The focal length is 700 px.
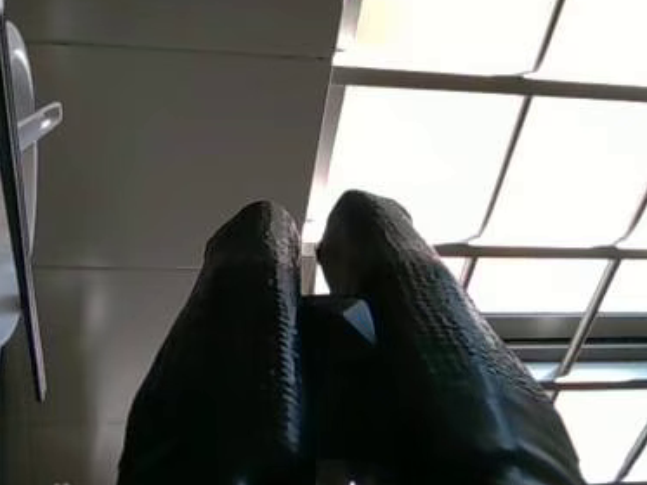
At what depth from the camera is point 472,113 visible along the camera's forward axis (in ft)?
2.327

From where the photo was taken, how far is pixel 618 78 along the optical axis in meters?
0.728

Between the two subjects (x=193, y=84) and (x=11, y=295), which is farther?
(x=193, y=84)

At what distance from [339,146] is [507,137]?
17.9 centimetres

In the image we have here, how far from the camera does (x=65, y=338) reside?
0.620 m

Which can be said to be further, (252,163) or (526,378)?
(252,163)

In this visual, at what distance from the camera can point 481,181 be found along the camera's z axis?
76.5cm

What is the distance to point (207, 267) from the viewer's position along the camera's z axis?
80 mm

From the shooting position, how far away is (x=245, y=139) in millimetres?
532

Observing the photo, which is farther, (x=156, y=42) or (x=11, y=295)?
(x=156, y=42)

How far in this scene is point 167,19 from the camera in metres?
0.459

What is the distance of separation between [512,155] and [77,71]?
1.541 ft

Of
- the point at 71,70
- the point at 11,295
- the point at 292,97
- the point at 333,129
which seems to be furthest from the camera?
the point at 333,129

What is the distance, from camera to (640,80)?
736 millimetres

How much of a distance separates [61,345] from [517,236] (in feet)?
1.705

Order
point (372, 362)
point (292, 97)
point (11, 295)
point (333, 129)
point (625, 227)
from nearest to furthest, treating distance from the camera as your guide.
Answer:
1. point (372, 362)
2. point (11, 295)
3. point (292, 97)
4. point (333, 129)
5. point (625, 227)

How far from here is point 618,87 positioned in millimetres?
735

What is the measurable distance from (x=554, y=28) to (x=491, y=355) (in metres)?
0.664

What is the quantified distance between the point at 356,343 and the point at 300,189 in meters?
0.509

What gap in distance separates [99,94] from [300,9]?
0.155 metres

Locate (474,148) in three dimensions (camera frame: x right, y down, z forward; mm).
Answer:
(155, -99, 737)

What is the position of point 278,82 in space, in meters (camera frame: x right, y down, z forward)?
(-0.033, -0.119, 0.509)

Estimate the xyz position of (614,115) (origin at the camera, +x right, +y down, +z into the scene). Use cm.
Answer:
(30.6, -13.7, 76.4)
